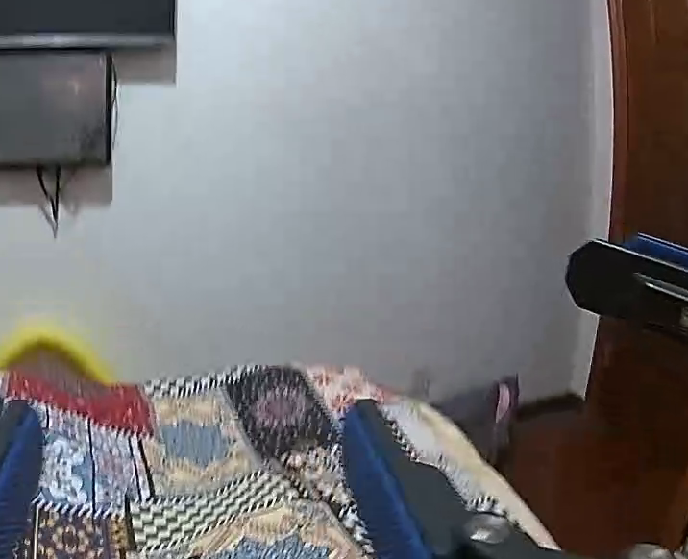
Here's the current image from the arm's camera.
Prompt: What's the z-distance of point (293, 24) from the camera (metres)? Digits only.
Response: 1.604

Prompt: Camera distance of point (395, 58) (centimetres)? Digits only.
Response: 177.6

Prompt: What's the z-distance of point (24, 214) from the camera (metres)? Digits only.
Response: 1.362

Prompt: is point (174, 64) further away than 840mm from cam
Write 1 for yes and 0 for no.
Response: 1

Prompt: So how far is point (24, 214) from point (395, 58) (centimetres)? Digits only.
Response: 120.4

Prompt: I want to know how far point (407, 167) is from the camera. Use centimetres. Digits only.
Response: 186.3

